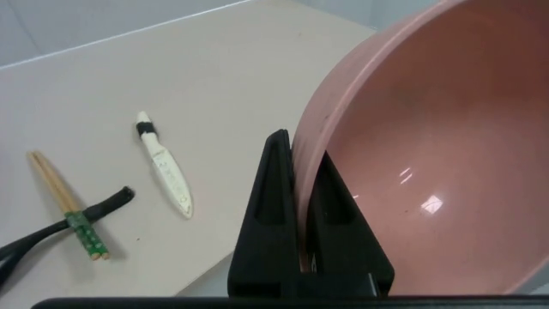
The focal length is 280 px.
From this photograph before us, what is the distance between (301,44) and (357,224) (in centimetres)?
68.4

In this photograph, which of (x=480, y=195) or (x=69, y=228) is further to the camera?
(x=69, y=228)

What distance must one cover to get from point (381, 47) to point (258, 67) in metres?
0.54

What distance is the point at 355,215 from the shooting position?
0.08 metres

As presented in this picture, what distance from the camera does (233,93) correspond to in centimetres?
50.8

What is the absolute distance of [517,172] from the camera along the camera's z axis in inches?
5.71

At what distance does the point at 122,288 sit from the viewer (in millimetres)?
251

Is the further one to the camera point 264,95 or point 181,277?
point 264,95

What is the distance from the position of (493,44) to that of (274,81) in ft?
1.46

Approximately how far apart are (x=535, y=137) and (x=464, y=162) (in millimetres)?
32

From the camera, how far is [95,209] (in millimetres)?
303

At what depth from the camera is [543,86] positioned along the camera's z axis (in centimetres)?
12.8

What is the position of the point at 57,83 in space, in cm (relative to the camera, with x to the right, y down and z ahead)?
(-42.4, -14.0, 53.7)

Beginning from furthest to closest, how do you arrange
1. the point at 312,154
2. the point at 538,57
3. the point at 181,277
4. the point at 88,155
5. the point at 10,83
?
the point at 10,83, the point at 88,155, the point at 181,277, the point at 538,57, the point at 312,154

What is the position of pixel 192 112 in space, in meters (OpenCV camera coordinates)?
(-0.135, -0.071, 0.462)

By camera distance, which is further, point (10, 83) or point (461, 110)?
point (10, 83)

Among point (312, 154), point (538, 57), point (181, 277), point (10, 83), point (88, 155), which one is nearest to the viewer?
point (312, 154)

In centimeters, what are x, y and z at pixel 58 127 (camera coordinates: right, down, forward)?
(-34.1, -4.4, 43.5)

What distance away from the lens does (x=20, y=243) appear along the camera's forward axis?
0.26 metres

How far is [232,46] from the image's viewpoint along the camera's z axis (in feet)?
2.19

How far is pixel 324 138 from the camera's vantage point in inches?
3.21

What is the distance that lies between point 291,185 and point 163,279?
227mm

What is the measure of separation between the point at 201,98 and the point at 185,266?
31.5 centimetres
